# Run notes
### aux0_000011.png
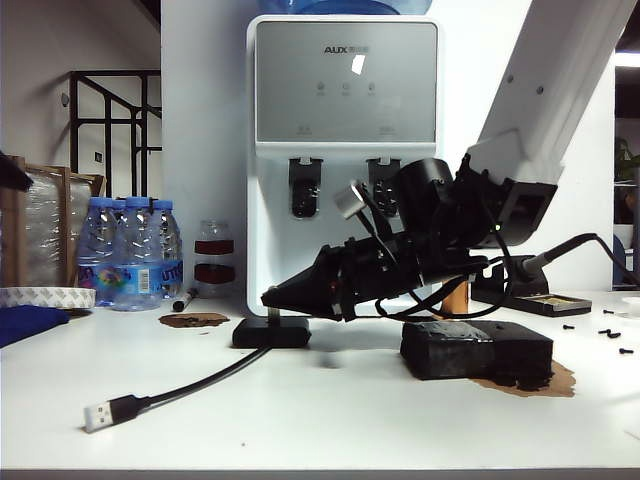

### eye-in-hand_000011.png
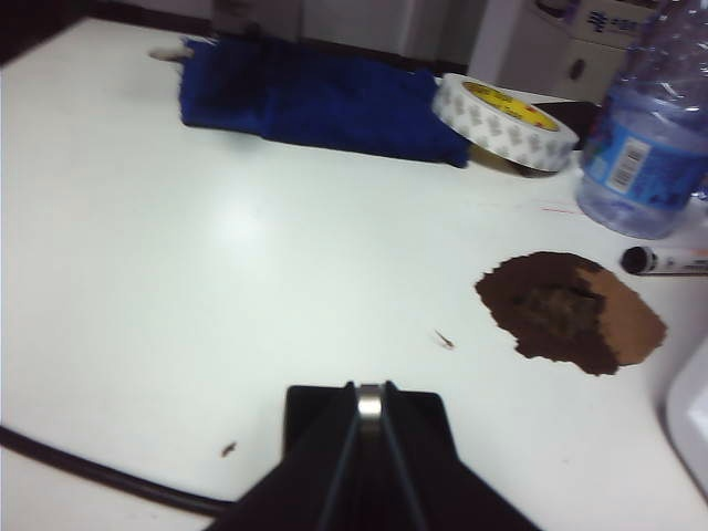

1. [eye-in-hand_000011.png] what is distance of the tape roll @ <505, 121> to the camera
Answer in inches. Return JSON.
{"answer_in": 13.9}
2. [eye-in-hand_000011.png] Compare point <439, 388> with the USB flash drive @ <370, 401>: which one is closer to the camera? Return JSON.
{"answer": "USB flash drive @ <370, 401>"}
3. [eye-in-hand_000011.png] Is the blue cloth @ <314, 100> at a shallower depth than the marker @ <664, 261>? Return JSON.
{"answer": false}
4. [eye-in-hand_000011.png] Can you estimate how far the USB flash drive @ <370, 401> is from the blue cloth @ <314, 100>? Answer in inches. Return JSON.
{"answer_in": 12.6}
